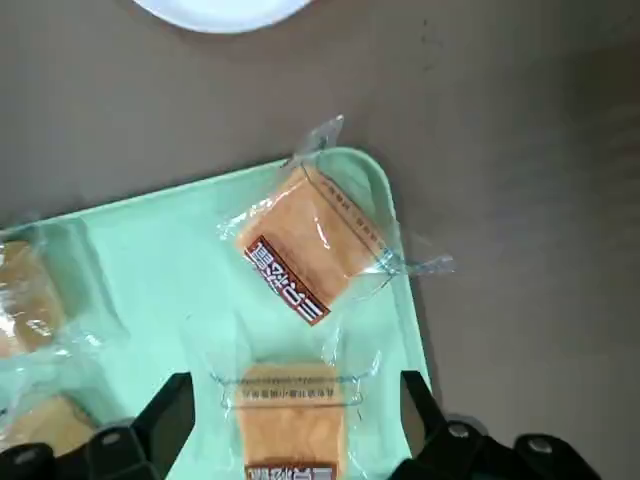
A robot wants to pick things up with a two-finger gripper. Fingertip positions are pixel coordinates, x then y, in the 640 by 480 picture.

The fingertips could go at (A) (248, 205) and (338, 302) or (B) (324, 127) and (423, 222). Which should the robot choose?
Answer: A

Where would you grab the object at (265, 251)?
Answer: [[266, 190], [366, 278]]

